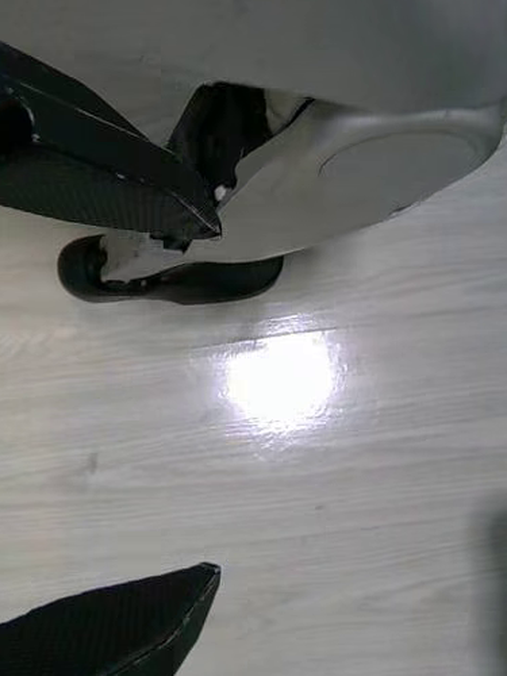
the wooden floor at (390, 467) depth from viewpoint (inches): 20
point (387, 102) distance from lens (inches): 6
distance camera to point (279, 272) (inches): 20
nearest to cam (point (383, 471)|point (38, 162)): point (38, 162)
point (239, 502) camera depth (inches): 21
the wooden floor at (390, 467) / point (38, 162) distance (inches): 19
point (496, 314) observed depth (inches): 20
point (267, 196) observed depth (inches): 9
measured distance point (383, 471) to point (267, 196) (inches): 14
